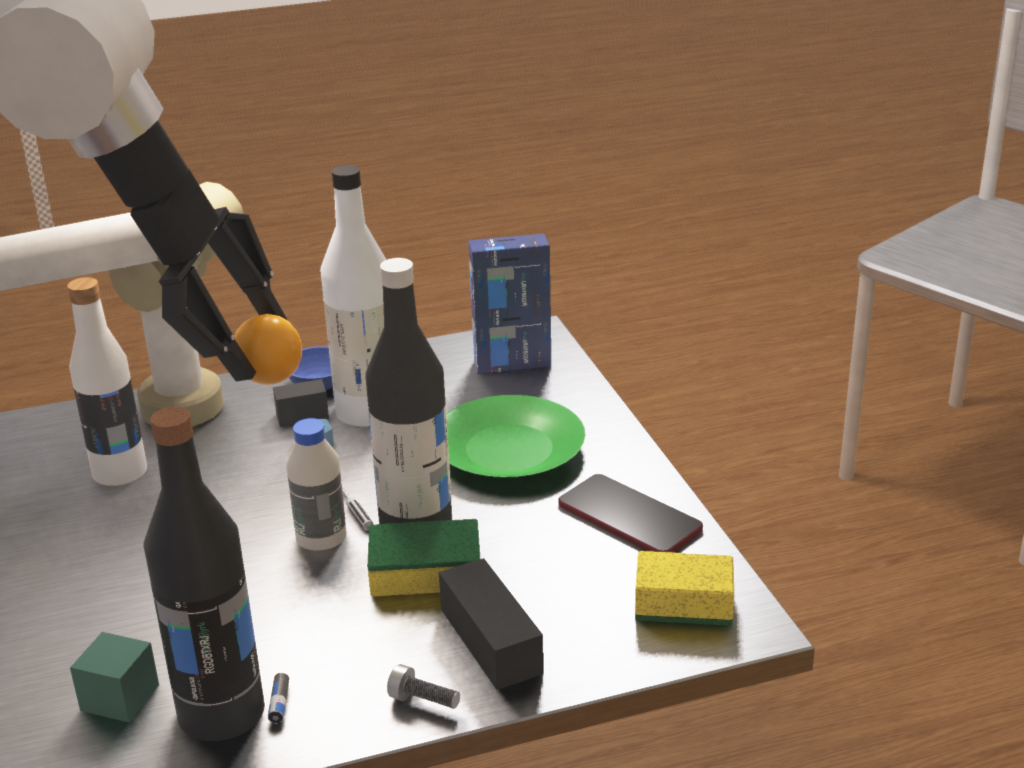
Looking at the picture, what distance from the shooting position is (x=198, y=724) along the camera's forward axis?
120.2 cm

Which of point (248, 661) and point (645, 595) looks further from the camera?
point (645, 595)

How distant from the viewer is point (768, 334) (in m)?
3.227

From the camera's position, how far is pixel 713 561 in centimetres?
134.3

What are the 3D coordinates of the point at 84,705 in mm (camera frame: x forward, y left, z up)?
(1241, 374, -281)

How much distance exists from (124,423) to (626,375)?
169.5 centimetres

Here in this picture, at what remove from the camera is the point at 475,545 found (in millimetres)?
1379

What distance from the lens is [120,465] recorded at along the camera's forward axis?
1.544 metres

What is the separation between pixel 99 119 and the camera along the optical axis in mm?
1044

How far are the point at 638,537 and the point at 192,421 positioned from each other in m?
0.555

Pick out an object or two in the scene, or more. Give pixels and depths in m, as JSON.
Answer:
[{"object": "bolt", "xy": [419, 688], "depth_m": 1.230}, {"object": "bottle", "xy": [351, 298], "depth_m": 1.564}]

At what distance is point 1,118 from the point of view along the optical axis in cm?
466.8

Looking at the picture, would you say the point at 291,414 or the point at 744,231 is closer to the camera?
the point at 291,414

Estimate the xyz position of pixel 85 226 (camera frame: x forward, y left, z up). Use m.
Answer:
(1.524, 0.458, 0.169)

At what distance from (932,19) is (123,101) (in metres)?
4.821

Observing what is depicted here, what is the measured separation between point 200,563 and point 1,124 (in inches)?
153.56

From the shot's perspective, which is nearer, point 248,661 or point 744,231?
point 248,661

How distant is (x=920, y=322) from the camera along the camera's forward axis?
128.22 inches
